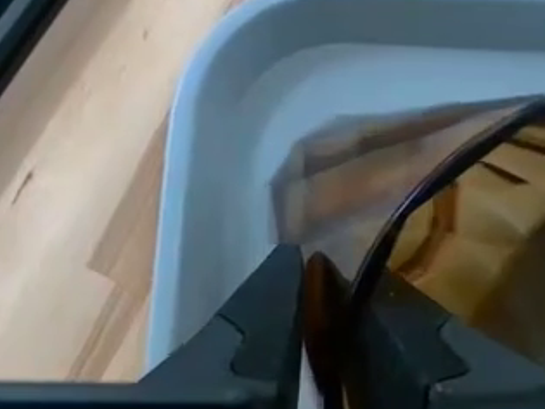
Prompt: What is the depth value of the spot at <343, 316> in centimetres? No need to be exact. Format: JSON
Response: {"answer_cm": 9}

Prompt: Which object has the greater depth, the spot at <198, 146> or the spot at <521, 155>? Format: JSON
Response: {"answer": "spot at <198, 146>"}

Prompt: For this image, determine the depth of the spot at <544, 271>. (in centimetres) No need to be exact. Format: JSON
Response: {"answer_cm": 13}

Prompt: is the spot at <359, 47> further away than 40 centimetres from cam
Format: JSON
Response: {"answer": false}

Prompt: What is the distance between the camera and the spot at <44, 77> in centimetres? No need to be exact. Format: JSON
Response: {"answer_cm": 24}

